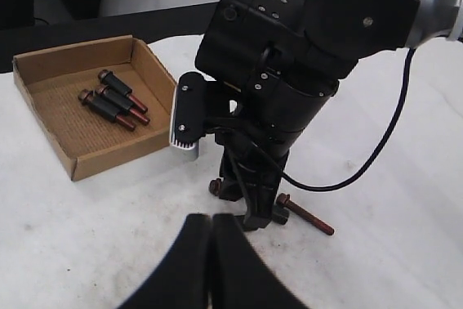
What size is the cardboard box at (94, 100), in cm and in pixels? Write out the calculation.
Real size: about 16.9 cm
Edges: (38, 122), (168, 72)
Size in pixels = sqrt((168 - 38)^2 + (122 - 72)^2) = 139 px
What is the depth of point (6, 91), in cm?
45.6
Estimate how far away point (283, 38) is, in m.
0.291
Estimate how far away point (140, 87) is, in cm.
52.7
